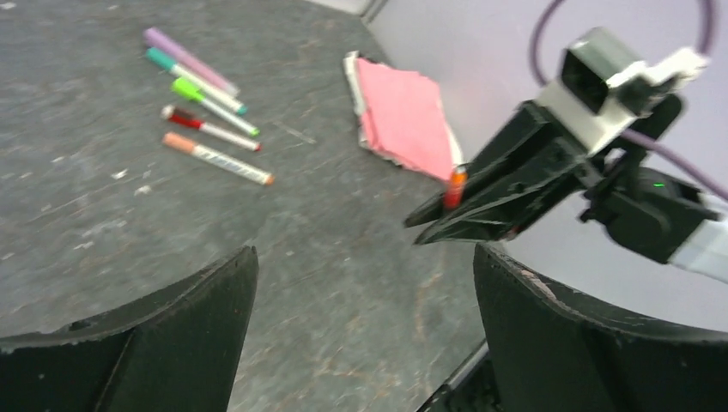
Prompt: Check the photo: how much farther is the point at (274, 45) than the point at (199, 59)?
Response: Approx. 11.4 centimetres.

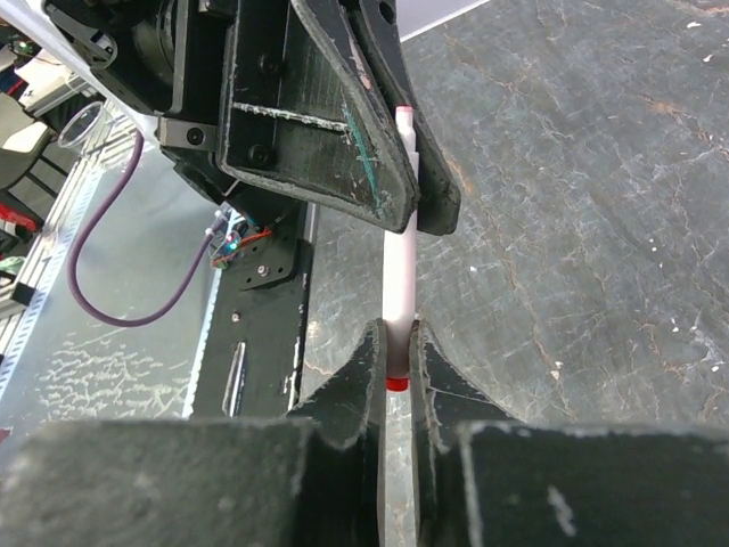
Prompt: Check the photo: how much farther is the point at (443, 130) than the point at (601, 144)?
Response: Approx. 10.7 centimetres.

